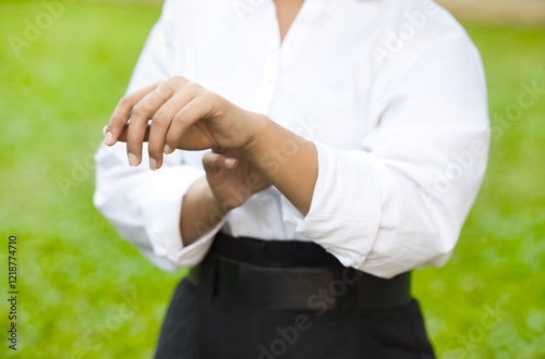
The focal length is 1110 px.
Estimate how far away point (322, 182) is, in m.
1.326
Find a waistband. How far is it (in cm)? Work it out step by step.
Pixel: (291, 276)
Endpoints: (193, 268), (409, 294)
Size in the image = sqrt((409 - 193)^2 + (294 - 268)^2) = 218 px
True size: about 29.0 cm
Depth = focal length * true size / size in the image = 1110 * 29.0 / 218 = 147.7 cm
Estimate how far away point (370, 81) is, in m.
1.476
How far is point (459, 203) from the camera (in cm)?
139.6
